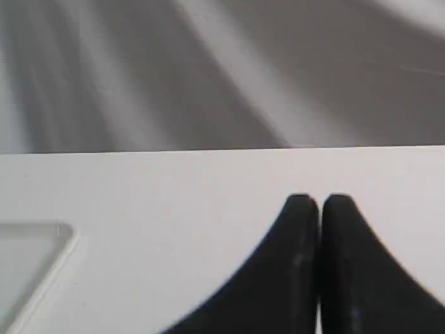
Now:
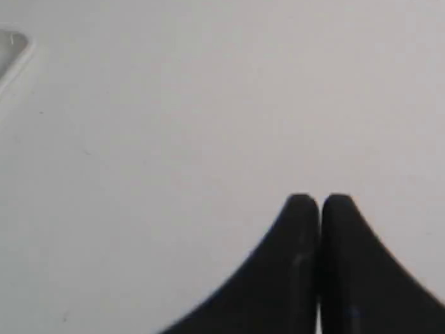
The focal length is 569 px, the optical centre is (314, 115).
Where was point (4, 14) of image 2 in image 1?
[52, 205]
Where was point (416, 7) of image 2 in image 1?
[439, 161]
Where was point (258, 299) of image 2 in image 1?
on the gripper
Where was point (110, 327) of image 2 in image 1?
out of view
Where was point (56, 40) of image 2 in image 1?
[99, 227]
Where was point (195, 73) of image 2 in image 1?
[230, 249]
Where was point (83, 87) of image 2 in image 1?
[124, 273]
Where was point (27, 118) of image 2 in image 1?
[71, 310]
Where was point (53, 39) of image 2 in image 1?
[96, 226]
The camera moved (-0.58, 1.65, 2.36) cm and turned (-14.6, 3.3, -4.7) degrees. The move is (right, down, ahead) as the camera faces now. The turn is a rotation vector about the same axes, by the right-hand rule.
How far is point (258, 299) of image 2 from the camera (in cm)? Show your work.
In image 1: it moves with the camera, so can't triangulate
Depth ≈ 7.7 cm
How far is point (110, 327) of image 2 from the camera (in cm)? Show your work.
In image 1: out of view, so can't triangulate
Depth ≈ 28.7 cm
